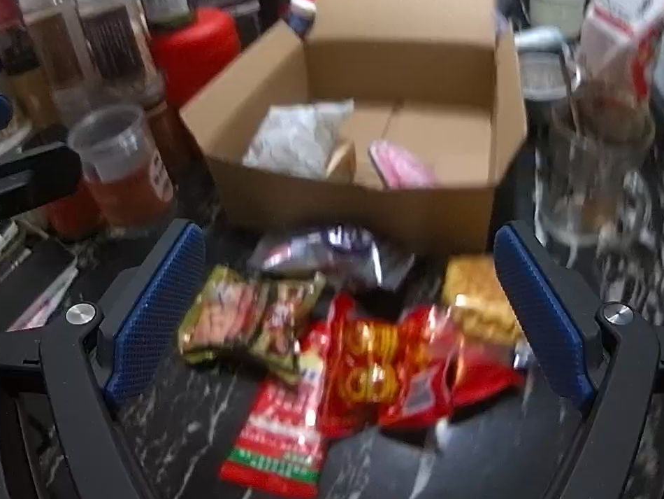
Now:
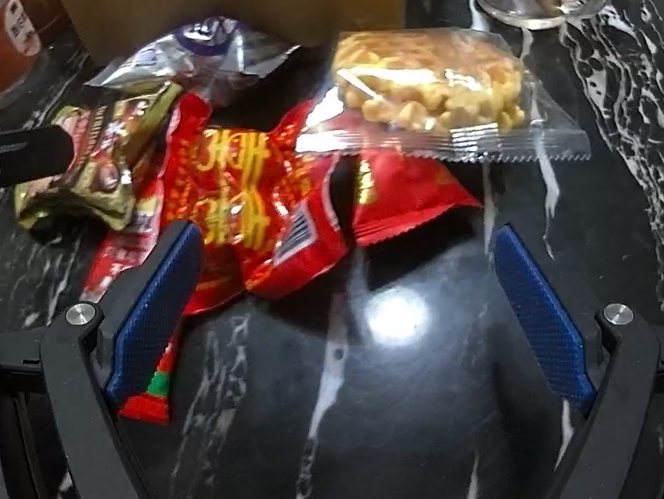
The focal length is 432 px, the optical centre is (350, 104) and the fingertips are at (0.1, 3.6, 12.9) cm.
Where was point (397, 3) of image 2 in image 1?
[484, 231]
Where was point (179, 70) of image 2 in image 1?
[323, 262]
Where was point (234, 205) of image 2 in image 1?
[377, 376]
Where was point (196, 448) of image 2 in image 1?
out of view
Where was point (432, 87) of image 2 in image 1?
[507, 315]
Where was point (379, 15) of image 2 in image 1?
[471, 239]
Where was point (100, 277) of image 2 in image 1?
[263, 408]
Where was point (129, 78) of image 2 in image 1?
[287, 266]
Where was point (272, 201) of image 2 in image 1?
[398, 371]
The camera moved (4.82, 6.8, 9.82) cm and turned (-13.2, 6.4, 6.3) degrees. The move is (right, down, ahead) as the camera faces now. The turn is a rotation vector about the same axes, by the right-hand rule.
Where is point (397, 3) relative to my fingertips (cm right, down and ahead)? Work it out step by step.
In image 1: (484, 231)
Lens distortion: too large to triangulate
Depth by eye ≈ 22.8 cm
Right of the camera ≈ 2.6 cm
Down from the camera ≈ -5.5 cm
From the fingertips = (right, down, depth) - fingertips = (2.6, -5.5, 22.8) - (0.1, 3.6, 12.9) = (2.5, -9.1, 9.9) cm
Between the fingers? no
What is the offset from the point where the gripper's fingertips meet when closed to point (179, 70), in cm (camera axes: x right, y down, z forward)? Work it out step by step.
In image 1: (323, 262)
Lens distortion: too large to triangulate
Depth by eye ≈ 22.4 cm
Right of the camera ≈ -9.4 cm
Down from the camera ≈ -1.9 cm
From the fingertips = (right, down, depth) - fingertips = (-9.4, -1.9, 22.4) - (0.1, 3.6, 12.9) = (-9.5, -5.5, 9.5) cm
Between the fingers? no
